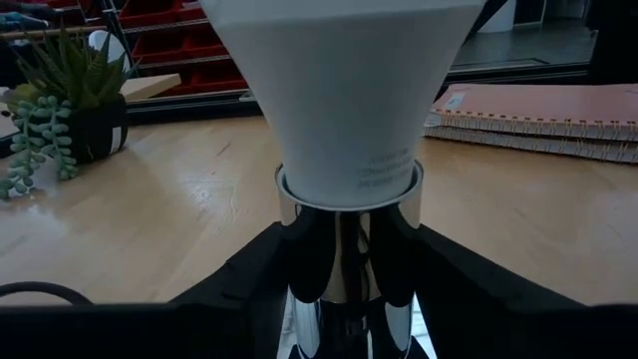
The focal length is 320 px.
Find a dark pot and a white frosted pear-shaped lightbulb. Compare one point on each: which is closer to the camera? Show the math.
Dark pot: pixel (98, 125), depth ≈ 32.2 cm
White frosted pear-shaped lightbulb: pixel (344, 60), depth ≈ 5.4 cm
Compare the depths: 5.4 < 32.2
Closer: white frosted pear-shaped lightbulb
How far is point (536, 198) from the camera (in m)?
0.200
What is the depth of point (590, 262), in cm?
15.3
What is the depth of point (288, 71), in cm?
5.8
